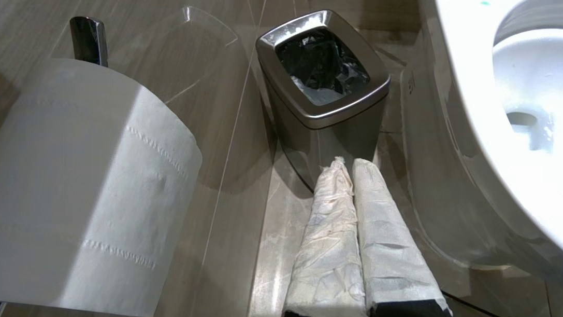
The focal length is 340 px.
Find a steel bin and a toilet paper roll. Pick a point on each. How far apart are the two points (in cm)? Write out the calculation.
Steel bin: at (322, 78), depth ≈ 66.1 cm
Toilet paper roll: at (79, 187), depth ≈ 12.7 cm
Offset in the image plane ≈ 24.2 cm
Depth offset = 66.1 − 12.7 = 53.4 cm
Total distance = √(offset in the image plane² + depth offset²) = √(24.2² + 53.4²) = 58.6 cm
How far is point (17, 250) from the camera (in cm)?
11.4
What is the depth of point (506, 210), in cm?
34.0
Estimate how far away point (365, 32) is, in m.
0.959
